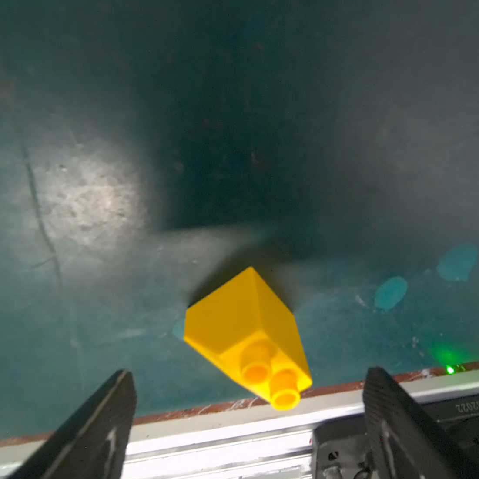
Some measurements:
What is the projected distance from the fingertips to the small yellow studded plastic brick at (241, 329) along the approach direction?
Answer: 6 mm
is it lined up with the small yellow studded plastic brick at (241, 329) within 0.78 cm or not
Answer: no
